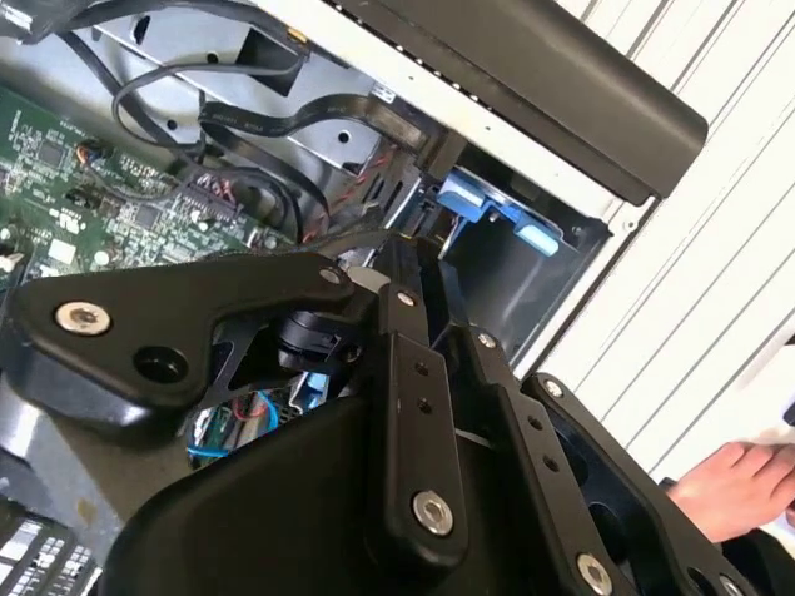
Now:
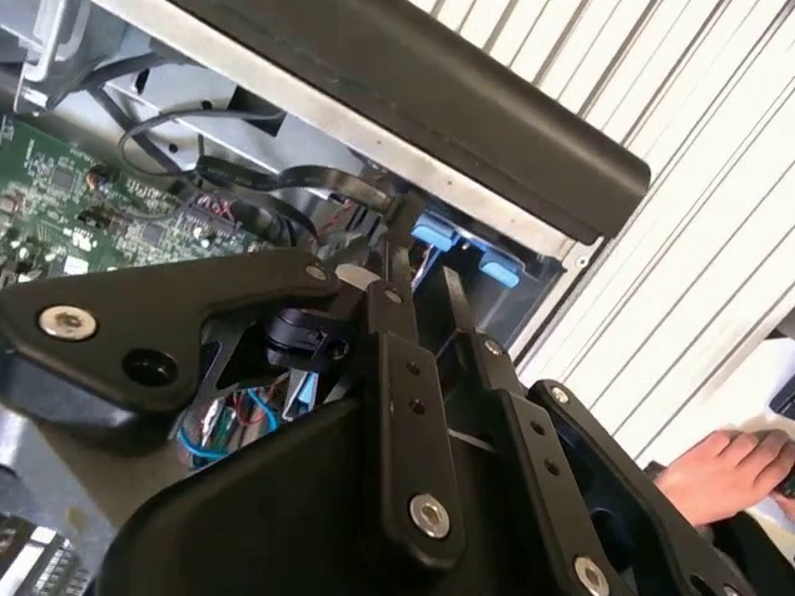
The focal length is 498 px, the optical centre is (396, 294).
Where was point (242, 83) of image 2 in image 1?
[258, 3]
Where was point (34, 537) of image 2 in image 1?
[3, 553]
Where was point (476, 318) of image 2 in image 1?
[501, 301]
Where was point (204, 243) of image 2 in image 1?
[202, 227]
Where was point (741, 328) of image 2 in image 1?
[763, 332]
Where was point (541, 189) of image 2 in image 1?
[589, 139]
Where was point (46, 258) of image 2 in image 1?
[31, 242]
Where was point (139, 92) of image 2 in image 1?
[138, 42]
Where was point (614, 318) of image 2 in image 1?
[632, 317]
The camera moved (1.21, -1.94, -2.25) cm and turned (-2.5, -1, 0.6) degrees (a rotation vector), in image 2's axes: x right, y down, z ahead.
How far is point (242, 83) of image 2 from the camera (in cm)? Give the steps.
Same point in image 1: (258, 3)
Lens distortion: small
Without the rotation = (258, 3) rotated by (2.5, 1, -0.6) degrees = (261, -24)
Disparity in y = -24 - 83 = -107 px
Pixels from centre = -24 - 294 = -318 px
Depth = (focal length × move down - pixels from centre × move ahead) / disparity = (498 × (-1.94) - (-318) × (-2.25)) / (-107) = (-966.12 - 715.5) / (-107) = -1681.62 / (-107) = 15.7 cm
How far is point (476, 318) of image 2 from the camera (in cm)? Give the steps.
Same point in image 1: (501, 301)
Lens distortion: small
Without the rotation = (501, 301) rotated by (2.5, 1, -0.6) degrees = (510, 278)
Disparity in y = 278 - 318 = -40 px
Pixels from centre = 278 - 294 = -16 px
Depth = (focal length × move down - pixels from centre × move ahead) / disparity = (498 × (-1.94) - (-16) × (-2.25)) / (-40) = (-966.12 - 36) / (-40) = -1002.12 / (-40) = 25.1 cm
